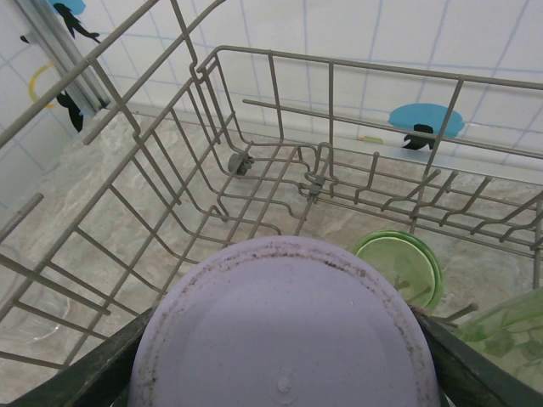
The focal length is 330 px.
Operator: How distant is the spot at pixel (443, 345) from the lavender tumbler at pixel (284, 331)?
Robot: 1.3 inches
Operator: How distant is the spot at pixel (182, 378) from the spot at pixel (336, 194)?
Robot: 13.9 inches
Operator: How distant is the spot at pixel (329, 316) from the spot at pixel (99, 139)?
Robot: 22.2 inches
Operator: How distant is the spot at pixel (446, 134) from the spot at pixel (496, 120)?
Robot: 2.2 inches
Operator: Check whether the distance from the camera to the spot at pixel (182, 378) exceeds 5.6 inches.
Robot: no
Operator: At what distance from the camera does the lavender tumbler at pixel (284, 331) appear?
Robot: 3.0 inches
